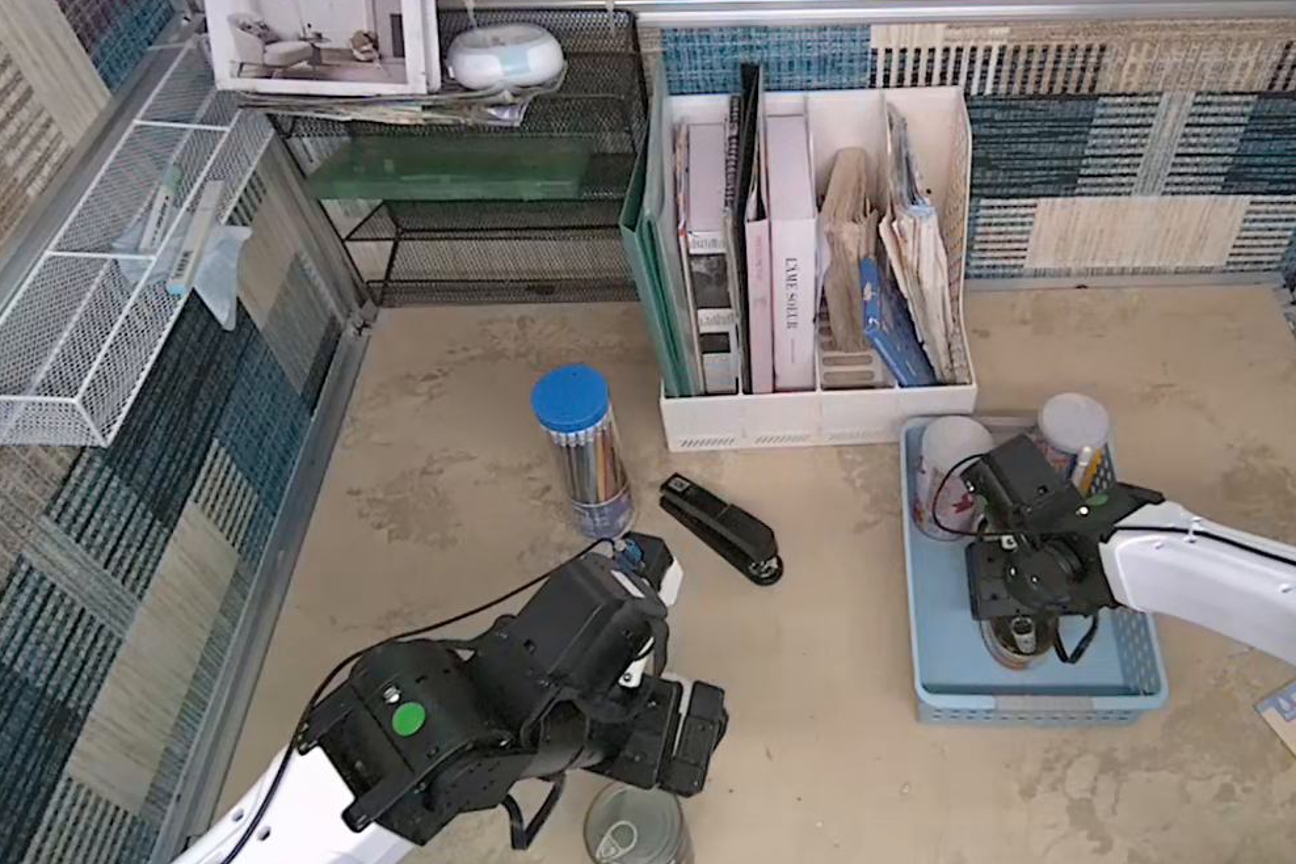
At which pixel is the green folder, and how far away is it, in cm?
(652, 215), 84.9 cm
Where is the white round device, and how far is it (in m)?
(493, 55), 0.874 m
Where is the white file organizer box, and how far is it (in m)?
(820, 251), 0.957 m
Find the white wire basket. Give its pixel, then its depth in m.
(120, 275), 0.766 m
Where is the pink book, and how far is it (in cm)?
(785, 320), 101.3 cm
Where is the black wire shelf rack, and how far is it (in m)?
(497, 197), 0.942 m
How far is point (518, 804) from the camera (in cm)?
53.7
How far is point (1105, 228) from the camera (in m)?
1.22
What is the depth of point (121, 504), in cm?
84.4
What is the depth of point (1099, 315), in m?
1.21
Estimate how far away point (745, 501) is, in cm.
103.9
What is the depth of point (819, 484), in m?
1.05
